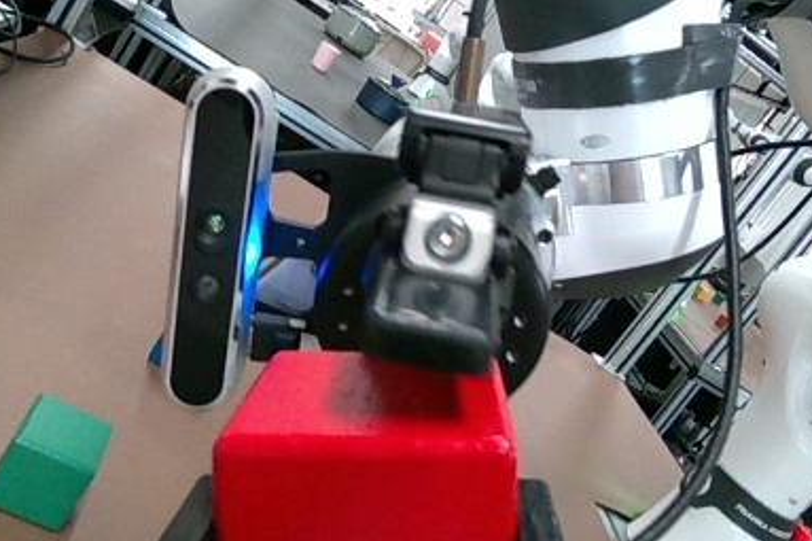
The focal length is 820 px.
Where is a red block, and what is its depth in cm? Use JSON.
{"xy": [365, 478], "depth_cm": 13.3}
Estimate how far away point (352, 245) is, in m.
0.22
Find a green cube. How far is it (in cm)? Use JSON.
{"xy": [41, 478], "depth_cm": 48.7}
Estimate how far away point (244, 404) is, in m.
0.15
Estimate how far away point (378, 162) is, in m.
0.27
